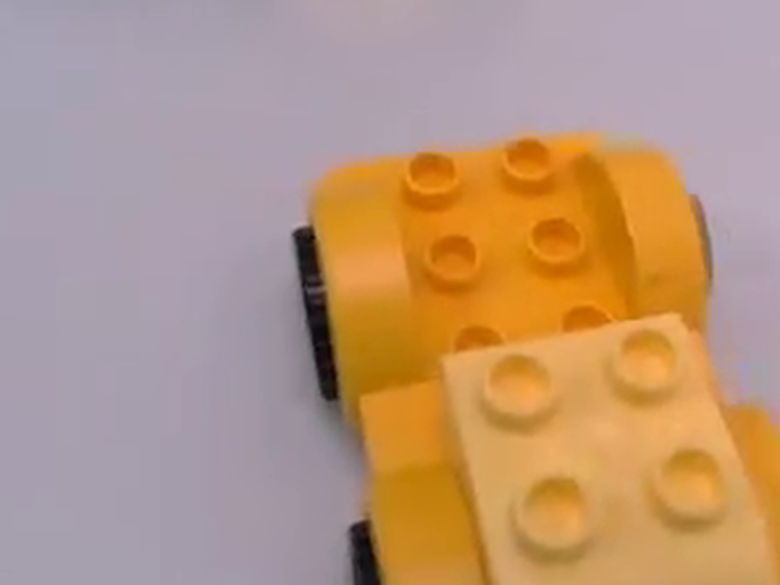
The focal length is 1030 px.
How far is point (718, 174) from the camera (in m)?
0.20
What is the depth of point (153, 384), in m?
0.17
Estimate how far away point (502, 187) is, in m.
0.17
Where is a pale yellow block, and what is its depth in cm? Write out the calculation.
Pixel: (618, 520)
Opposite edges: (490, 571), (761, 522)
Size in pixels = sqrt((761 - 490)**2 + (571 - 522)**2) = 275 px
True size ~ 3.1 cm
Depth = focal length * true size / size in pixels = 1030 * 3.1 / 275 = 11.6 cm
